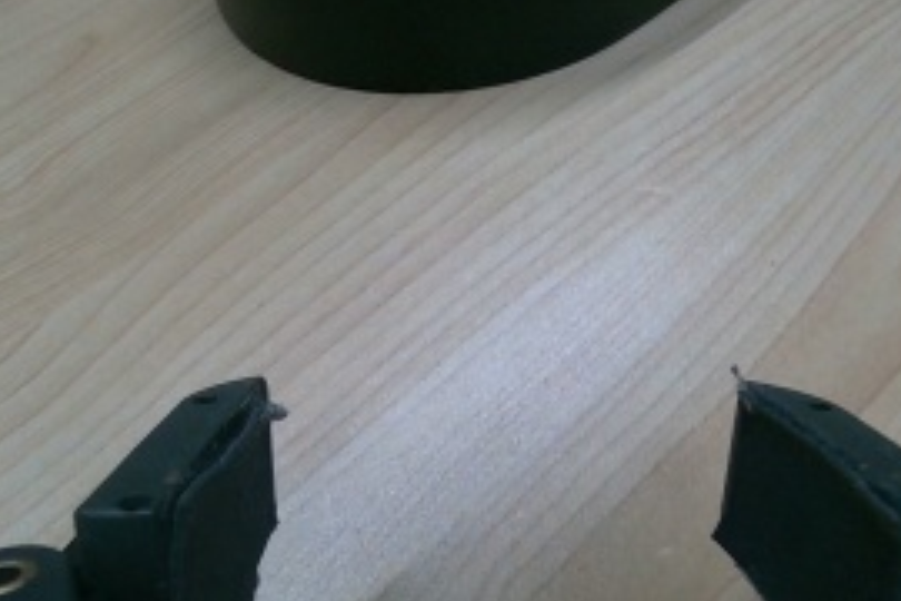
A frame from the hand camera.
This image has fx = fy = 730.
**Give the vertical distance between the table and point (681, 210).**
Its height is 0.0 centimeters.

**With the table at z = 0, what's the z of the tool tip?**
I'd estimate 2.1 centimeters.

